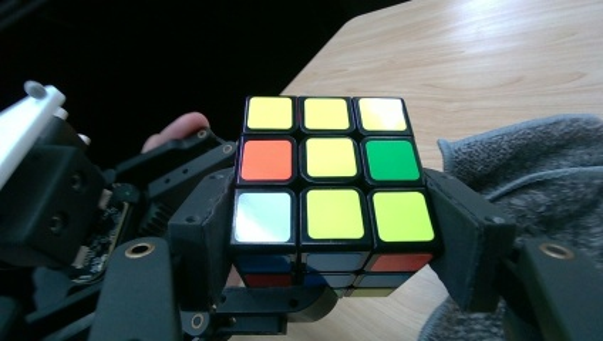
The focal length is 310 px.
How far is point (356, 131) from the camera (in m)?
0.10
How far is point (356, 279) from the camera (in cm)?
9.4
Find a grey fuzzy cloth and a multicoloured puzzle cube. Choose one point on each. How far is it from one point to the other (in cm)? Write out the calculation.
Grey fuzzy cloth: pixel (531, 164), depth ≈ 16.3 cm
Multicoloured puzzle cube: pixel (336, 223), depth ≈ 8.1 cm
Offset in the image plane ≈ 11.4 cm
Depth offset = 16.3 - 8.1 = 8.2 cm
Straight-line distance = √(offset in the image plane² + depth offset²) = √(11.4² + 8.2²) = 14.0 cm
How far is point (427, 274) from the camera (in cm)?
21.1
